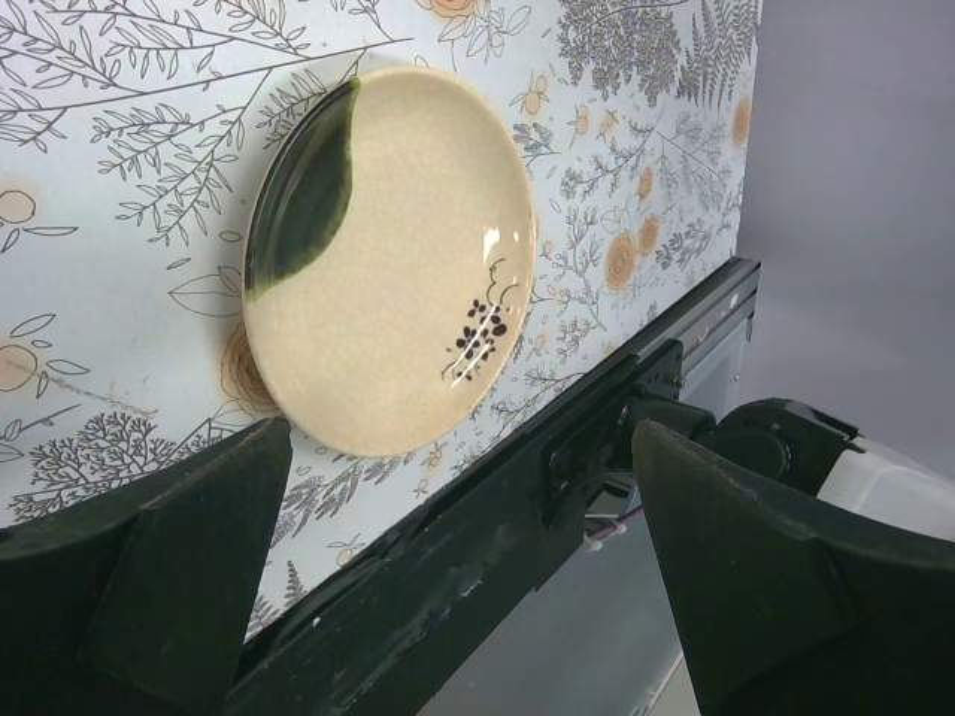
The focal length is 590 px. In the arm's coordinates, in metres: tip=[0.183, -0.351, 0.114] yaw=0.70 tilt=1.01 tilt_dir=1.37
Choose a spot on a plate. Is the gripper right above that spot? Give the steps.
Plate: at (390, 252)
Where the gripper would land: (275, 368)
Gap right in the image ≈ 0.063 m
Gap up in the image ≈ 0.031 m
Image right, in the arm's axes = (cos(yaw), sin(yaw)) = (cos(0.70), sin(0.70)) = (0.765, 0.644)
Image up, in the arm's axes = (-sin(yaw), cos(yaw)) = (-0.644, 0.765)
Move = gap right × image right + gap up × image up = 0.063 × (0.765, 0.644) + 0.031 × (-0.644, 0.765) = (0.028, 0.064) m
New position = tip + move = (0.183, -0.351) + (0.028, 0.064) = (0.211, -0.287) m
Distance to move = √(0.028² + 0.064²) = 0.070 m
Lined up (within 0.02 m)? 0.070 ≥ 0.02, so no
